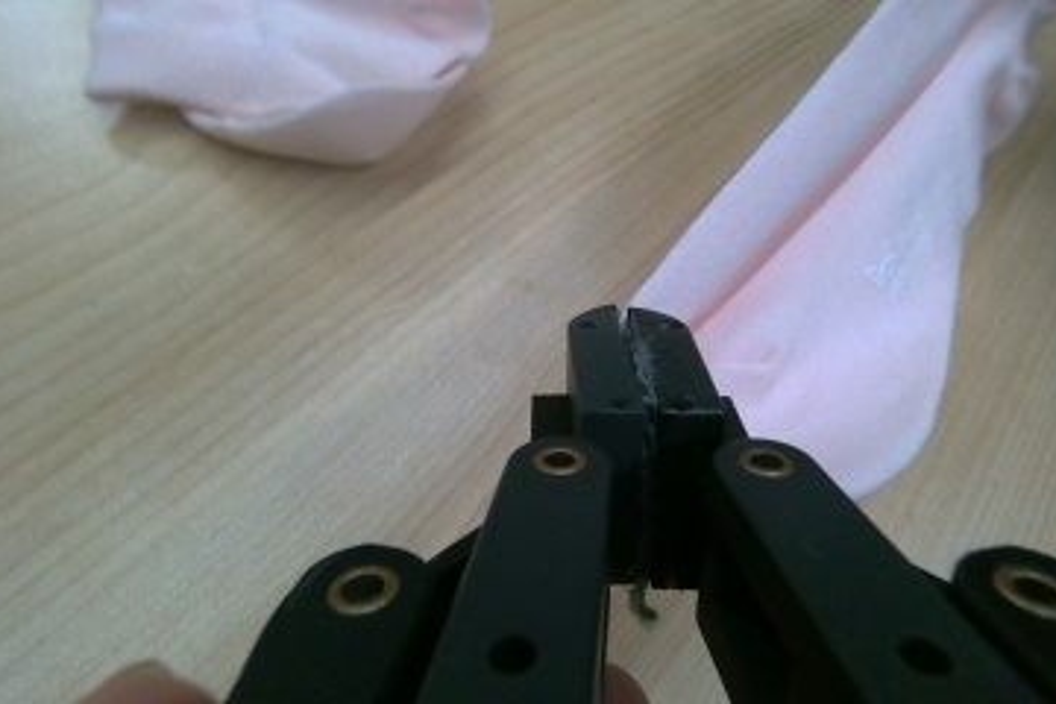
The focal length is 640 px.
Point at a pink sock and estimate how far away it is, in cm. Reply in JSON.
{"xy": [306, 80], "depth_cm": 15.3}
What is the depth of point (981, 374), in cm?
17.9
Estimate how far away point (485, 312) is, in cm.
15.2
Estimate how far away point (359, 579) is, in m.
0.060
